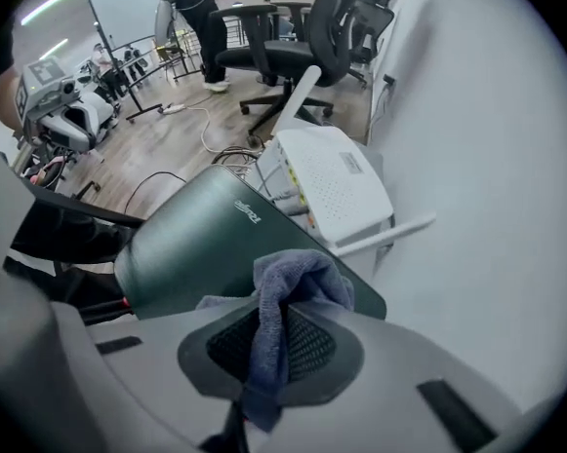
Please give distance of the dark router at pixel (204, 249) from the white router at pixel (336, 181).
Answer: Approx. 16.4 cm.
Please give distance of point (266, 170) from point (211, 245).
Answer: Approx. 14.2 cm.
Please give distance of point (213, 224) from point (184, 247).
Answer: Approx. 3.4 cm.
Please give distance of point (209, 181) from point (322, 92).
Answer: Approx. 162.1 cm.
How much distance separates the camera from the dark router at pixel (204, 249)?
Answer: Approx. 11.8 cm.
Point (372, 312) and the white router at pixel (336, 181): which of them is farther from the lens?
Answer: The white router at pixel (336, 181).
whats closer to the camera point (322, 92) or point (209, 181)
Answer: Point (209, 181).
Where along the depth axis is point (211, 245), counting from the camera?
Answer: Approx. 12.0 cm.
